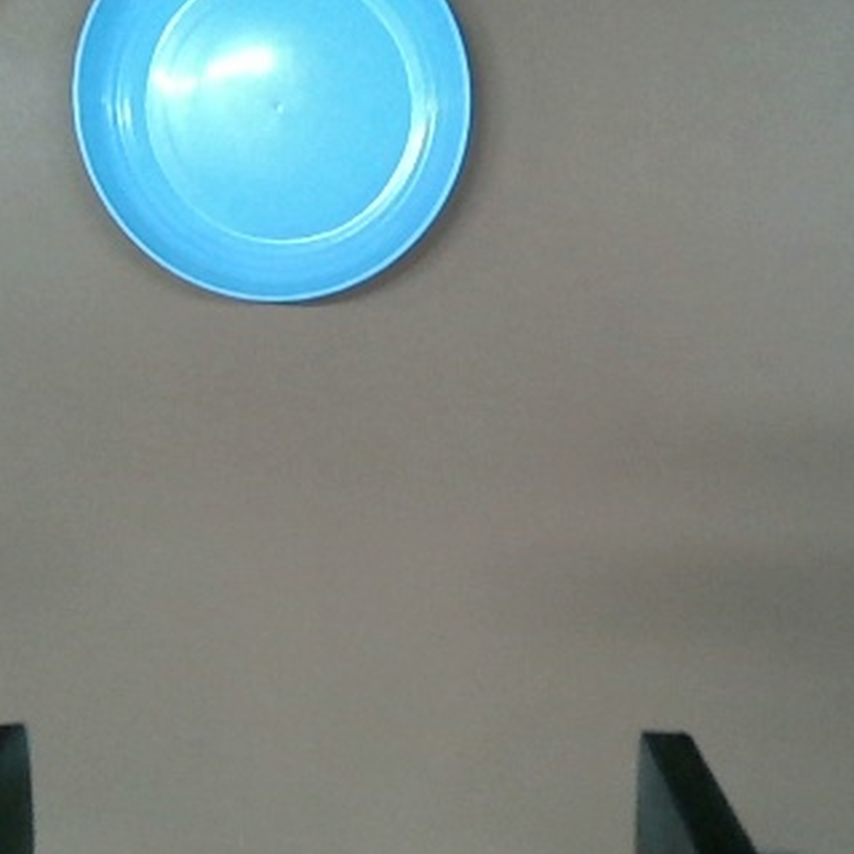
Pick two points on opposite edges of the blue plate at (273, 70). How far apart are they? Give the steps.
Actual span ≈ 19.7 cm
Opposite edges: (76, 97), (468, 97)
Apparent span = 468 - 76 = 392 px
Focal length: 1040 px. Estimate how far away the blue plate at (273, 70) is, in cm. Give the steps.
Distance = focal length · actual span / apparent span = 1040 · 19.7 / 392 = 52.3 cm
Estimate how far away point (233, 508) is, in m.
0.572
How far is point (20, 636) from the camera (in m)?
0.589
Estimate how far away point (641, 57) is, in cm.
52.8
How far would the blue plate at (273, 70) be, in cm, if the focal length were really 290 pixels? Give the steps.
Distance = focal length · actual span / apparent span = 290 · 19.7 / 392 = 14.6 cm
